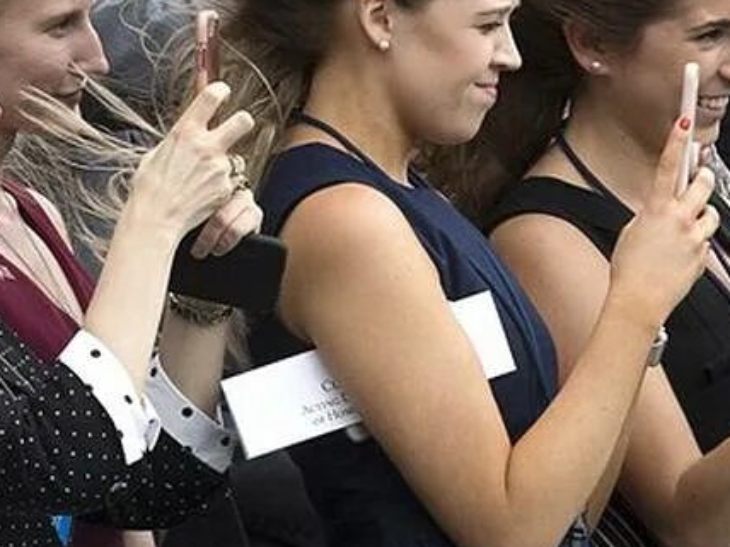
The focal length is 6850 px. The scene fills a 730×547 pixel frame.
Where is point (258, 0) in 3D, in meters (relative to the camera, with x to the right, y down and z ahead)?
(-0.14, -0.35, 8.82)

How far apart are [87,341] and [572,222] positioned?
1277mm

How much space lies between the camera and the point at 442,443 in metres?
8.14

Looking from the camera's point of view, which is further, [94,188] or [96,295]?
[94,188]

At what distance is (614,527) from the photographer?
8.92 meters

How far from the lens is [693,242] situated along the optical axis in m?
8.25

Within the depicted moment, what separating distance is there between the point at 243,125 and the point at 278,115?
799mm

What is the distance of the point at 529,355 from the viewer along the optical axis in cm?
854

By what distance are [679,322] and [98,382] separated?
4.84 ft

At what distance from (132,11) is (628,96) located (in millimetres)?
1080

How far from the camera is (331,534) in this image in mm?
8606

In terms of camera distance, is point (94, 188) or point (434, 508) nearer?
point (434, 508)

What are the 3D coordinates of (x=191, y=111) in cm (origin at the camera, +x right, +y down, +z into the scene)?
(-20, -19, 797)

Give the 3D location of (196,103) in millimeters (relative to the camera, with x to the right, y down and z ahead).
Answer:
(-196, -199, 7980)

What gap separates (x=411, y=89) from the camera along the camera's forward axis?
860cm

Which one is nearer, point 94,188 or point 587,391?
point 587,391

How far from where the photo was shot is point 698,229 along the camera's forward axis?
8.28 metres

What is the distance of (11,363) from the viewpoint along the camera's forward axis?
26.4 ft

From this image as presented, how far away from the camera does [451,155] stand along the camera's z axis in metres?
9.44

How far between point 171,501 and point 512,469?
0.42m

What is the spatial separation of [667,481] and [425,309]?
2.17 ft
